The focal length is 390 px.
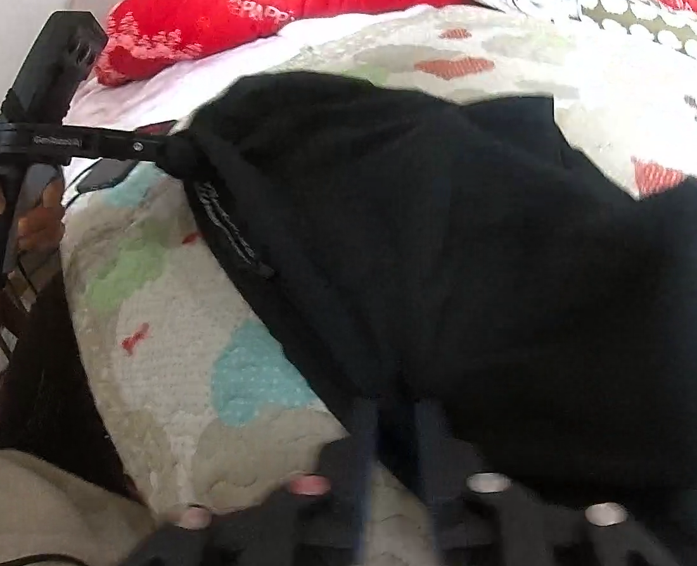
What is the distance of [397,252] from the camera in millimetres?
157

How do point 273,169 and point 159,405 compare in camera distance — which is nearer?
point 159,405

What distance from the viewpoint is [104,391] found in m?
0.193

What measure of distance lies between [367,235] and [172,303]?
0.431 feet

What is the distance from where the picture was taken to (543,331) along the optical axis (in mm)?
116

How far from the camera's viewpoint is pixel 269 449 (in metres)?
0.147

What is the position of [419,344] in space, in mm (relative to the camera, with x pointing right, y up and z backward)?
(25, -22, -135)

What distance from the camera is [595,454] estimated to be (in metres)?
0.094

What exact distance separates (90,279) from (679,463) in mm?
368

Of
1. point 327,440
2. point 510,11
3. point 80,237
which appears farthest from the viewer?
point 510,11

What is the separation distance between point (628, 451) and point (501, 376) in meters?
0.050

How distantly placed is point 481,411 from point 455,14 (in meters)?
0.695

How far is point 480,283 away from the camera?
0.443 feet

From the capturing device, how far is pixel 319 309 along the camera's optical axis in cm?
16.3

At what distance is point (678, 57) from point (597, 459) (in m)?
0.654

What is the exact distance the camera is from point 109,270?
0.876 feet

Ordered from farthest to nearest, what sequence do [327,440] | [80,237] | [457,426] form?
[80,237], [327,440], [457,426]

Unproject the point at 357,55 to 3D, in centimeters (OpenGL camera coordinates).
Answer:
(0.4, 31.8, -48.0)

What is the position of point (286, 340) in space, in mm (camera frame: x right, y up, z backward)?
(-28, -25, -173)

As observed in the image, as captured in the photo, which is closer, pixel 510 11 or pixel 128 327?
pixel 128 327

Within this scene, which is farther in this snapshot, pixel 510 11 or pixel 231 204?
pixel 510 11

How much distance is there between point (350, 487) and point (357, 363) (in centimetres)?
7.0

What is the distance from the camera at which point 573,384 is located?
0.102m
